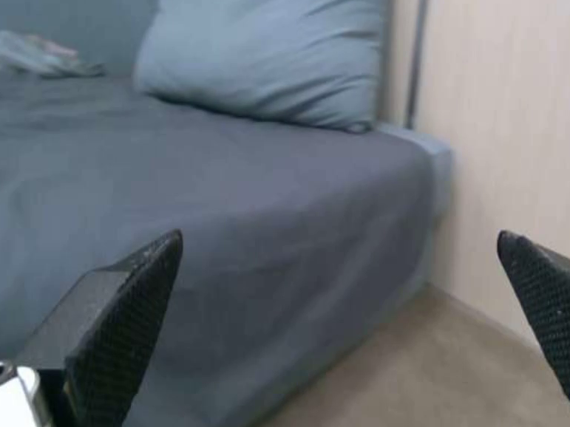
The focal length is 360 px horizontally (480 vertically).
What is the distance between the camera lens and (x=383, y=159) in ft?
2.22

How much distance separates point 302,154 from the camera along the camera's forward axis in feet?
2.14

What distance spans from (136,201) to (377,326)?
58.0 cm

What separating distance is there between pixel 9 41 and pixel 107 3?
0.39 m

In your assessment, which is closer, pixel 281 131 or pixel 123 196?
pixel 123 196

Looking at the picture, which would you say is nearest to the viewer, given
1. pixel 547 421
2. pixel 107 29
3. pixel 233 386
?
pixel 233 386

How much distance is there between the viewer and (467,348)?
2.512 ft

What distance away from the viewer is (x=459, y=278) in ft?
2.92

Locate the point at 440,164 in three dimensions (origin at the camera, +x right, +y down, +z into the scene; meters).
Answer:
(0.360, -0.085, 0.814)

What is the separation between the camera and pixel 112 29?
58.78 inches

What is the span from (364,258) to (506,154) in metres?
0.40

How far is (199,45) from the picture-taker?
916mm

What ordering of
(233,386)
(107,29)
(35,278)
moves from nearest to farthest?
(35,278) → (233,386) → (107,29)

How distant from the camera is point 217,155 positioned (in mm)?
616

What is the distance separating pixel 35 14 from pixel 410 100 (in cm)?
131.8

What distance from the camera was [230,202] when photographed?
463 millimetres

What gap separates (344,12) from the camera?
2.681 ft

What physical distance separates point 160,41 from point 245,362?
0.77m

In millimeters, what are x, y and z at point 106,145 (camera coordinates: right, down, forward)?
(-292, -84, 615)

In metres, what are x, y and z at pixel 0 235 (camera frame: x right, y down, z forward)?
(-0.274, 0.016, 0.363)

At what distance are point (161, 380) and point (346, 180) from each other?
348mm

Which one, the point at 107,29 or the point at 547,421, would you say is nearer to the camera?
the point at 547,421

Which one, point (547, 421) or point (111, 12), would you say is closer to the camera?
point (547, 421)
